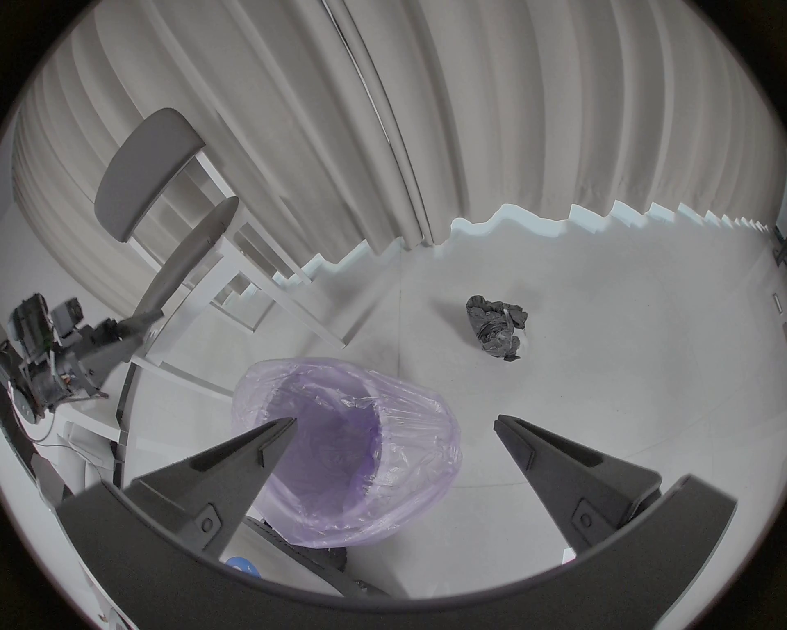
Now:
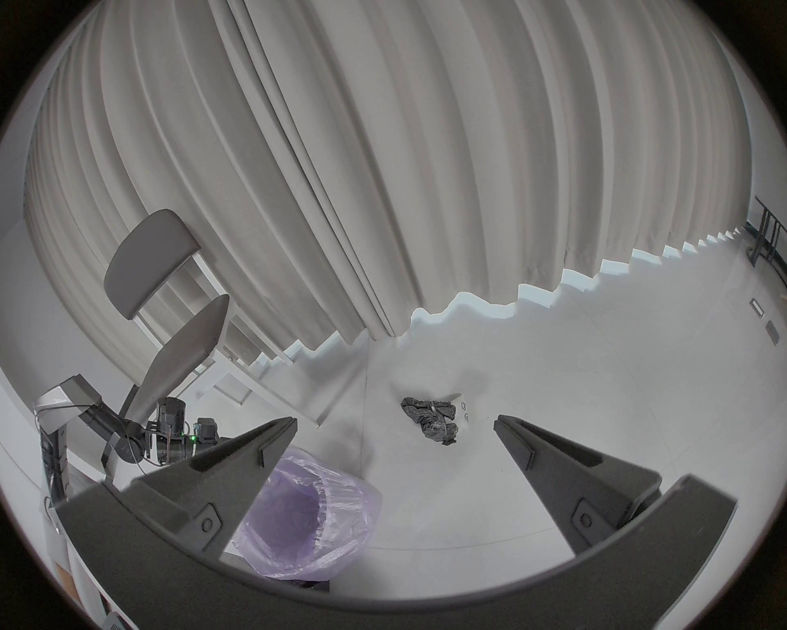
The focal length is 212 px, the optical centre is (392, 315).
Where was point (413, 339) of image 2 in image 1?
[453, 250]
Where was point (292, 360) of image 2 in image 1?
[310, 278]
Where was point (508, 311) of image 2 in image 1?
[557, 228]
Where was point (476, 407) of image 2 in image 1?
[531, 325]
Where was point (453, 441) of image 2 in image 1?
[515, 357]
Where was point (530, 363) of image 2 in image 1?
[584, 284]
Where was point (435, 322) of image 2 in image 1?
[477, 233]
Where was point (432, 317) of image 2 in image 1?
[474, 227]
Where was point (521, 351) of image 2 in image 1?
[575, 271]
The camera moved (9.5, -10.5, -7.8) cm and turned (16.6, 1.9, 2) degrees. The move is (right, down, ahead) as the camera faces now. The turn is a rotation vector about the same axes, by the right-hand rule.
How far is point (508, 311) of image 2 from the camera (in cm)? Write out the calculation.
Match in image 1: (557, 228)
Lens distortion: too large to triangulate
Depth ≈ 70.4 cm
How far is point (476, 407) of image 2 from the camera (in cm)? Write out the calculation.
Match in image 1: (531, 325)
Lens distortion: too large to triangulate
Depth ≈ 51.8 cm
